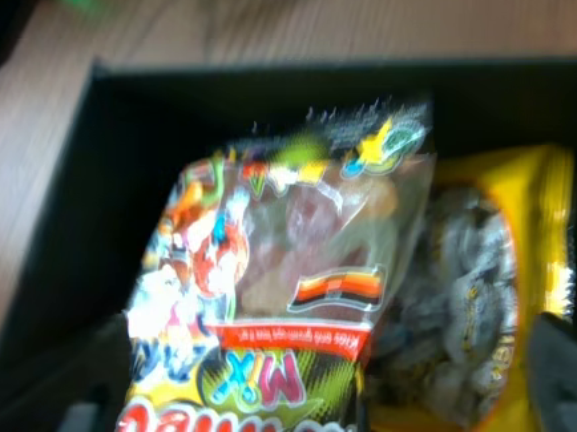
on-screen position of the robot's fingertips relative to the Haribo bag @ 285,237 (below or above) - below
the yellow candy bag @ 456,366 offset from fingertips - 42 mm right, then 37 mm down, then 30 mm forward
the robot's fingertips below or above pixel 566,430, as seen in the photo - above
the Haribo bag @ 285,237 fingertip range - 50 mm
